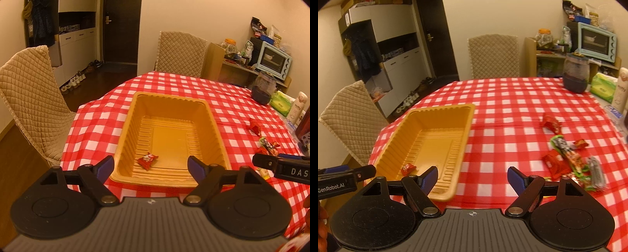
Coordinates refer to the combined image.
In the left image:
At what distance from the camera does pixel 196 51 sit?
112.6cm

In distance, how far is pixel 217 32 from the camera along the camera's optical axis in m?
1.134

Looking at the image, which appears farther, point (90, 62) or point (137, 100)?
point (90, 62)

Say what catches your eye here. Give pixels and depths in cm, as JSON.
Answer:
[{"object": "yellow plastic tray", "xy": [124, 136], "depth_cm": 27.3}]

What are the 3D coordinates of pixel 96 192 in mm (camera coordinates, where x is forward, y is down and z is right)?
(64, 36, -28)

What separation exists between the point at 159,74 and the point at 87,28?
8.487 ft

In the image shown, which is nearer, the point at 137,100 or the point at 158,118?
the point at 137,100

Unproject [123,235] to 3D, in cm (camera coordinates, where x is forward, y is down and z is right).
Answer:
(3.8, 4.0, -1.0)

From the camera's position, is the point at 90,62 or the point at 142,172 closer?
the point at 142,172

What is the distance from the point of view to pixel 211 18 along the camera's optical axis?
106.4cm

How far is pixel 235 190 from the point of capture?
6.0 cm

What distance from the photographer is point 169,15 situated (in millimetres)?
1115

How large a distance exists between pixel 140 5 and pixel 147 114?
2.919 metres

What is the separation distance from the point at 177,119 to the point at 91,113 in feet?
0.869

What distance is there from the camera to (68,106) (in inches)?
66.55

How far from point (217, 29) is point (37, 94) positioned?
1.599m

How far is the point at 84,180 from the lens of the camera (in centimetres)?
7.5

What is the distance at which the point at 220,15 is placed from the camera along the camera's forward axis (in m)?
1.017
